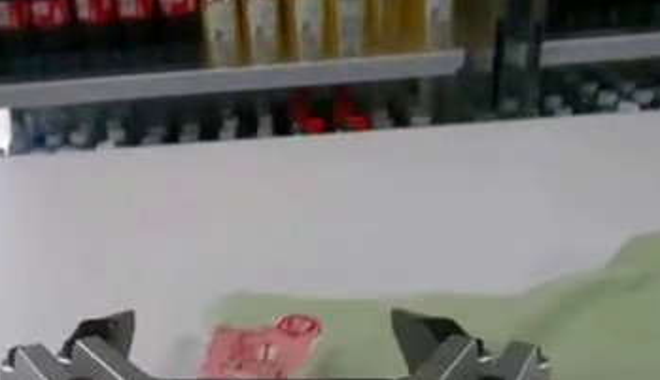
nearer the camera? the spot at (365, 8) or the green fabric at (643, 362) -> The green fabric at (643, 362).
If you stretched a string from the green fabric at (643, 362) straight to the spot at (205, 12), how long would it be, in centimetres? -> 86.5 cm.
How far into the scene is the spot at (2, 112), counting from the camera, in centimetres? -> 157.1 cm.
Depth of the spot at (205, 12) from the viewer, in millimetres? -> 1008 mm.
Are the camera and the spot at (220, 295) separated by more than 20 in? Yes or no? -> No.
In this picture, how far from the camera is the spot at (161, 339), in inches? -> 12.4 in.
